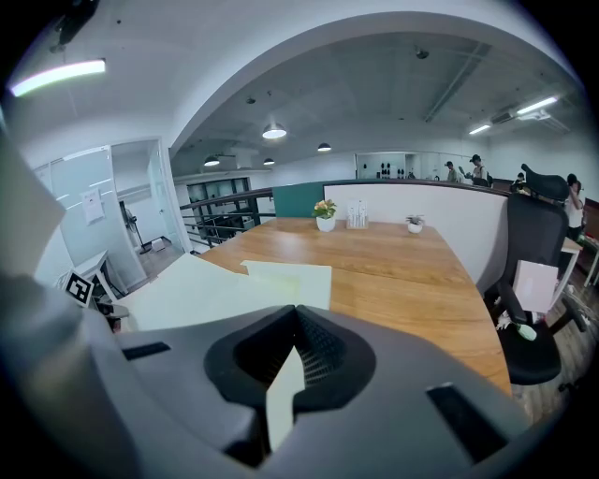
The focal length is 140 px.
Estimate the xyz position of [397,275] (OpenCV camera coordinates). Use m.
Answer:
(0.258, 0.101, 0.320)

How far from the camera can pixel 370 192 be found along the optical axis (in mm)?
665

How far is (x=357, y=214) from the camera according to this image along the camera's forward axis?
63.5 cm

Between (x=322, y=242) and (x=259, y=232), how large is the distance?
15.00 inches

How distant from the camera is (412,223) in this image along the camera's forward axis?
1.671ft

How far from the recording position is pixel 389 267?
0.36m

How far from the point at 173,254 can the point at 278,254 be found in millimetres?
3400

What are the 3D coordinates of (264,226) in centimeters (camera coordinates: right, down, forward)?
(-21.4, -6.3, 86.8)

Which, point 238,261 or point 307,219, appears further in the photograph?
point 307,219

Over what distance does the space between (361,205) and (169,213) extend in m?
3.24

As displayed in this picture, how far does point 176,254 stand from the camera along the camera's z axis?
2584 mm

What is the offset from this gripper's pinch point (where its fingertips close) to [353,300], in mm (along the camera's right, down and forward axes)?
(124, 84, 170)

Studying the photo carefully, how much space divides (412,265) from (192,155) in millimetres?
6275

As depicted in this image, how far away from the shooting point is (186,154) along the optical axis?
3.78m

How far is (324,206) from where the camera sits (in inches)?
24.47

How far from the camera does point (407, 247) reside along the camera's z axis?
1.415 ft

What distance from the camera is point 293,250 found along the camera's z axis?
0.53 metres

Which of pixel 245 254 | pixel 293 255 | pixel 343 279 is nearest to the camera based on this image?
pixel 343 279

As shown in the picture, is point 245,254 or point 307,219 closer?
point 245,254

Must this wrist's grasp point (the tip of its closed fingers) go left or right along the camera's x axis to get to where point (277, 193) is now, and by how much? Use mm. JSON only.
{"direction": "left", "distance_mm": 152}

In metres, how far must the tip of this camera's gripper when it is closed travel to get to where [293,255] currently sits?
0.39

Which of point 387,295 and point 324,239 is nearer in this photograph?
point 387,295

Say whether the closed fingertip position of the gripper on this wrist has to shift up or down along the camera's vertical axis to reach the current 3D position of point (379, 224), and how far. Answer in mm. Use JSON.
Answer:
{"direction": "up", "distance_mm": 113}

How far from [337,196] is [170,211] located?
2965 mm

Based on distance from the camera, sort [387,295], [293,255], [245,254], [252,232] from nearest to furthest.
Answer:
[387,295] → [293,255] → [245,254] → [252,232]

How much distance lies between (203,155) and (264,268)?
20.193 feet

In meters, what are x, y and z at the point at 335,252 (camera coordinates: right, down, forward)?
(0.128, 0.053, 0.479)
